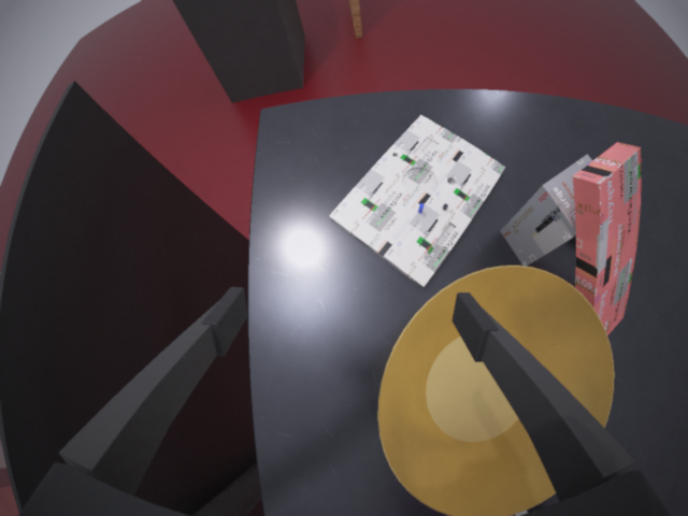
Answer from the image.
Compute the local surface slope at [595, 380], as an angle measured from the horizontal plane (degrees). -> 64°
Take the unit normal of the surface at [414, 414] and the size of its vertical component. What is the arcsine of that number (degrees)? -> 32°
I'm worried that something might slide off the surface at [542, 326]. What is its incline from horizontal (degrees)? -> 59°
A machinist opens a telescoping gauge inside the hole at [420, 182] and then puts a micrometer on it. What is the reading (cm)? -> 4.6 centimeters
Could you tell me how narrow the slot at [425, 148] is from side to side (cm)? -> 2.0 centimeters
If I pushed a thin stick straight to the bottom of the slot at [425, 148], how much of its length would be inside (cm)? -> 0.4 centimeters
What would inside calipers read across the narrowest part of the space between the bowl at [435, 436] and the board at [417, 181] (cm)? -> 5.4 centimeters
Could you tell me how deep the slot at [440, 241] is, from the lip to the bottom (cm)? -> 0.7 centimeters
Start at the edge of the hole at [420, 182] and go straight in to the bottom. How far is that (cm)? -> 0.4 centimeters
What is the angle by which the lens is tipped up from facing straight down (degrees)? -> 17°
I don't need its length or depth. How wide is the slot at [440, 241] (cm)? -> 1.0 centimeters
